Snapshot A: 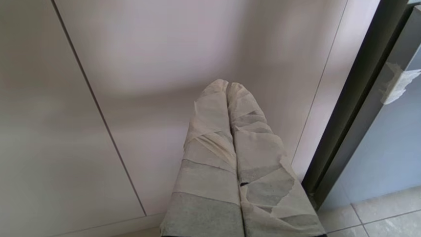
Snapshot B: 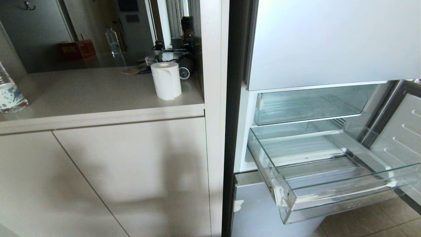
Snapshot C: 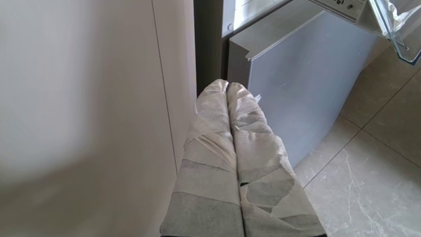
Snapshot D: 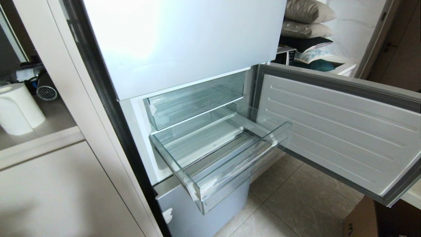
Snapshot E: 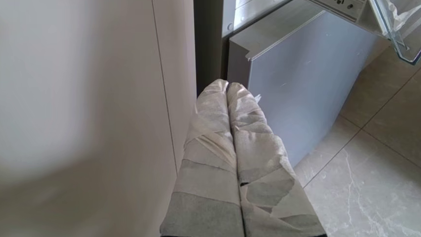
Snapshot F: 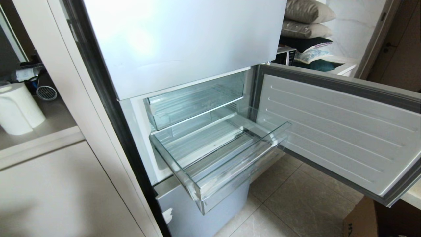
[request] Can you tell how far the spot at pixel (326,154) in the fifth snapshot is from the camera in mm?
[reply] 1326
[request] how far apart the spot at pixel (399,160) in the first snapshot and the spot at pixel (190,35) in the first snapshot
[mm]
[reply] 749
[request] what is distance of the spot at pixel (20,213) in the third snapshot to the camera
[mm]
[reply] 452
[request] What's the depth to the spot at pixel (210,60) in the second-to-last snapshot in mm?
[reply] 555
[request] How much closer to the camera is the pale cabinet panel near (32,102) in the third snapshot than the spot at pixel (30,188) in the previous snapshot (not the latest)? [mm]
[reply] 82
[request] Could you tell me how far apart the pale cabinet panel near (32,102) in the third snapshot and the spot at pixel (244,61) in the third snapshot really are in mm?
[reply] 298
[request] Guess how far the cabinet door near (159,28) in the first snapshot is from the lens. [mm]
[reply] 497
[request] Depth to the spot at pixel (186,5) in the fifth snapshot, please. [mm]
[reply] 438
